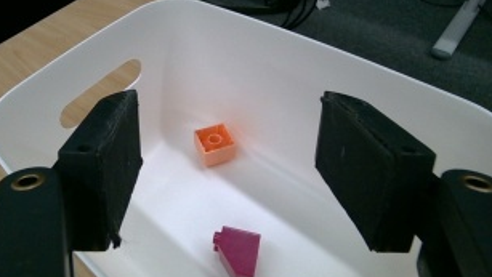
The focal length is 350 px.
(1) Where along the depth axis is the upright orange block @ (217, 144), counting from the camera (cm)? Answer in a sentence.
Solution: Measured from the camera, the upright orange block @ (217, 144) is 32.9 centimetres away.
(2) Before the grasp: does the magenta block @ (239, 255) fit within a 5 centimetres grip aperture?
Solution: yes
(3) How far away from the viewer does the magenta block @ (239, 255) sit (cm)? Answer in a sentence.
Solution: From the look of it, the magenta block @ (239, 255) is 25.1 centimetres from the camera.
